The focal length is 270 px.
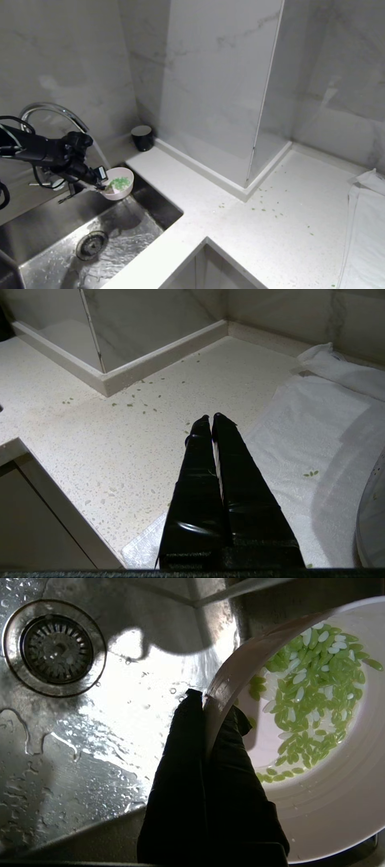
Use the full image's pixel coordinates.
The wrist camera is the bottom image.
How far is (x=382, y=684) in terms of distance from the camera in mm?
153

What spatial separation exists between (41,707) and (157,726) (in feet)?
0.510

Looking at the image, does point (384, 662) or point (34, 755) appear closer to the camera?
point (384, 662)

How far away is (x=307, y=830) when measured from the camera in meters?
0.161

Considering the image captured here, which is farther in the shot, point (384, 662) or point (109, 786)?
point (109, 786)

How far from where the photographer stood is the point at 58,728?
1.167 feet

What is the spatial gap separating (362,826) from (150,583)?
31.4 centimetres

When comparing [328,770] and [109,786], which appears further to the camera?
[109,786]

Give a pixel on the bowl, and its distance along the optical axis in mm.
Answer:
(368,771), 164 mm

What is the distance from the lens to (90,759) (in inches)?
15.18

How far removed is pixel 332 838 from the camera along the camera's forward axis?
0.511ft

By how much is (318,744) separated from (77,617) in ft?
0.951

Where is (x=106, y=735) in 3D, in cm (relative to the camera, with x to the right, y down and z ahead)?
(-12.2, 1.8, 37.9)

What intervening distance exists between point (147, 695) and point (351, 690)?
26.4 centimetres

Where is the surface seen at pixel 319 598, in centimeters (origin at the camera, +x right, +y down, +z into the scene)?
(10.7, -10.5, 24.0)

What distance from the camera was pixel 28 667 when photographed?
0.318 m

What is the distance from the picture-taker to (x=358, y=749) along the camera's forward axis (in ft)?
0.547

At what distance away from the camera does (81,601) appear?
0.308 meters
